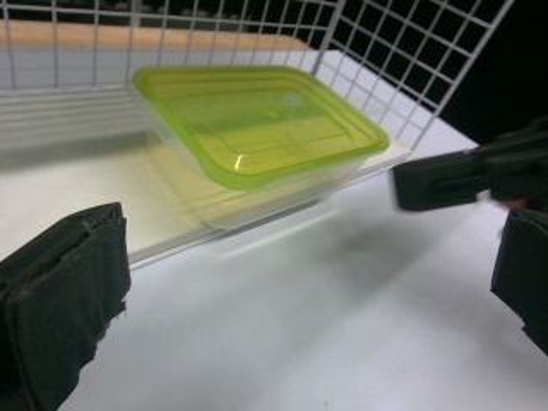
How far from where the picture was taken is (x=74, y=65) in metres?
0.309

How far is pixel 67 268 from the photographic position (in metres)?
0.064

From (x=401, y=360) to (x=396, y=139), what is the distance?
25.1 centimetres

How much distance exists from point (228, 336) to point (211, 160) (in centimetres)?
8.7

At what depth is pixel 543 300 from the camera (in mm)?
76

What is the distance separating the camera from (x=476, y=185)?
0.566 ft

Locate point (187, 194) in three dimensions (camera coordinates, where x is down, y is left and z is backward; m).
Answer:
(-0.007, 0.053, -0.228)

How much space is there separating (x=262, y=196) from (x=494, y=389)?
7.04 inches

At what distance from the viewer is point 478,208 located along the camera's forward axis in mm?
370

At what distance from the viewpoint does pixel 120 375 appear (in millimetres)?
155

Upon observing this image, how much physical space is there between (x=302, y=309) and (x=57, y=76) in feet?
0.846

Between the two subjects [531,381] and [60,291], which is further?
[531,381]

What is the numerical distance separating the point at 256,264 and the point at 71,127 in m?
0.147

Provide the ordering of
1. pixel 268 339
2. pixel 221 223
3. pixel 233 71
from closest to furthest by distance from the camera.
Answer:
pixel 268 339 → pixel 221 223 → pixel 233 71

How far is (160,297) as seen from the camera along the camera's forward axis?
0.614ft

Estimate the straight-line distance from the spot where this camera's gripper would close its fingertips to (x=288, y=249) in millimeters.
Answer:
130

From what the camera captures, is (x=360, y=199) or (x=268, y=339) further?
(x=360, y=199)

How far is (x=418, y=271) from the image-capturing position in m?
0.268

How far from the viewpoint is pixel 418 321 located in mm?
232

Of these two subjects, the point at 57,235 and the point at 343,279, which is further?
the point at 343,279

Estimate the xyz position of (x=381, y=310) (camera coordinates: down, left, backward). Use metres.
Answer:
(0.065, -0.066, -0.229)

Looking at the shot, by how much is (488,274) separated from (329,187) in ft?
0.472

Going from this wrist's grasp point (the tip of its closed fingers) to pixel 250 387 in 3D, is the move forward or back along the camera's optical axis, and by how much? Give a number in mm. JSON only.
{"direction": "forward", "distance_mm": 55}

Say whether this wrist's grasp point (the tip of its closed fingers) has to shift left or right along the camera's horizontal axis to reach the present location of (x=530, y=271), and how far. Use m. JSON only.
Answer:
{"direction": "right", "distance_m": 0.045}

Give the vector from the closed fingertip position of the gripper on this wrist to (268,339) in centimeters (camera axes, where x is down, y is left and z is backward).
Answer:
(6.1, 1.3, -7.6)

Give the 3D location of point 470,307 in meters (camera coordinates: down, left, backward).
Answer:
(0.071, -0.137, -0.257)

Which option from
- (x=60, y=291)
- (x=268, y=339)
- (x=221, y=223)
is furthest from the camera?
(x=221, y=223)
